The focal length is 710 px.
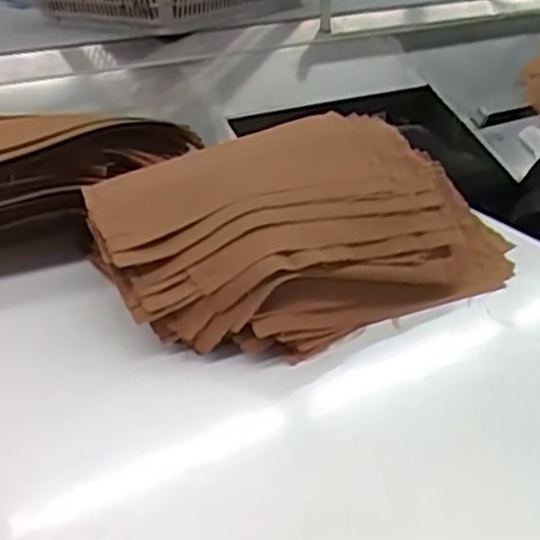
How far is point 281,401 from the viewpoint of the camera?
45.2 centimetres

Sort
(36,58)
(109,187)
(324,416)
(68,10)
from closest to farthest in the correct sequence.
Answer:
(324,416), (109,187), (36,58), (68,10)

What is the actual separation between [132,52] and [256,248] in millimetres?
619

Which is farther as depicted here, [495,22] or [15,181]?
[495,22]

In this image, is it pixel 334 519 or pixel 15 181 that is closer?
pixel 334 519

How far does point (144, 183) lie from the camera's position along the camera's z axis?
0.520 metres

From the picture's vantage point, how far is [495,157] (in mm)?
1060

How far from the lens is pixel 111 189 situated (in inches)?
20.43

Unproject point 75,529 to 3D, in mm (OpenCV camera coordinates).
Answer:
(-137, 182, 485)

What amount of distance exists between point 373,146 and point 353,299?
132 millimetres

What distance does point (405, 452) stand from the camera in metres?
0.476

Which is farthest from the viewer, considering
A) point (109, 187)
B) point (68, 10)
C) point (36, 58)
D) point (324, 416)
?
point (68, 10)

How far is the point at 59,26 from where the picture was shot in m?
1.100

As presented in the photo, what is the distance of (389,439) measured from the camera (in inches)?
18.60

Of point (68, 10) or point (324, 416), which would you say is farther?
point (68, 10)

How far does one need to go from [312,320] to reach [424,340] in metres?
0.078

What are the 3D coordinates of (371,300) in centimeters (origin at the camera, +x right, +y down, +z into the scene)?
(6.9, 2.1, 47.6)

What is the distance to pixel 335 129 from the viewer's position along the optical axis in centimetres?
54.8

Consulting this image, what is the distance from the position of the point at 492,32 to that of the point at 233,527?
1.050 metres

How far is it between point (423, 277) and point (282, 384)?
12.9 centimetres

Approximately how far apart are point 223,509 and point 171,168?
251mm

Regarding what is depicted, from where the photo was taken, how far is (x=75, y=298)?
0.528 metres

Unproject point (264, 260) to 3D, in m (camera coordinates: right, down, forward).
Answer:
(-0.003, -0.006, 0.444)
